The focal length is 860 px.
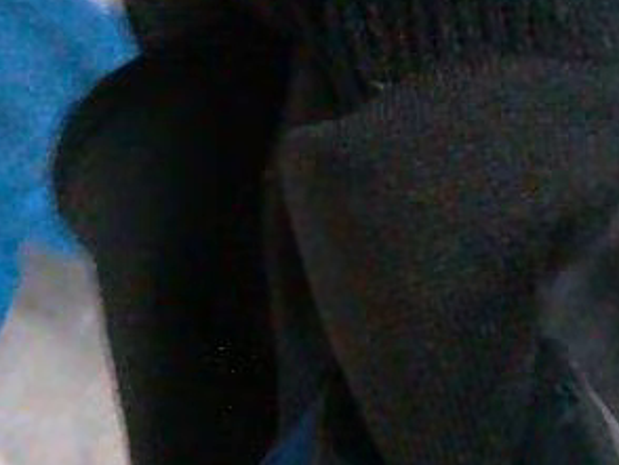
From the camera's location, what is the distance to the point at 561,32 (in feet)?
0.213

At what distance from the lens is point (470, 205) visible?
6.0 cm

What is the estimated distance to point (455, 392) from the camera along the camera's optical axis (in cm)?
6.1

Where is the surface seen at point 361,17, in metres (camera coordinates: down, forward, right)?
(-0.016, 0.066, 0.004)

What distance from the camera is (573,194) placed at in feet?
0.208

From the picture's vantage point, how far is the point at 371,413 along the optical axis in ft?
0.204

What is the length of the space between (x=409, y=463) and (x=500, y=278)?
0.050 feet

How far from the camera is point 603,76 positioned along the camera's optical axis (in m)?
0.066

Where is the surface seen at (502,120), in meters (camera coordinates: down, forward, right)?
(-0.008, 0.062, 0.014)

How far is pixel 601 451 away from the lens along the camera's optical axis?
0.060 metres

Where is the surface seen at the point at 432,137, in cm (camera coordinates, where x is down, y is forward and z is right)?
(-0.7, 6.1, 0.9)

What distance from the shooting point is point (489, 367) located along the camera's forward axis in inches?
2.40

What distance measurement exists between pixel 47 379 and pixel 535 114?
31.05 inches

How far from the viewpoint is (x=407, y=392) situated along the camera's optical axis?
61 millimetres
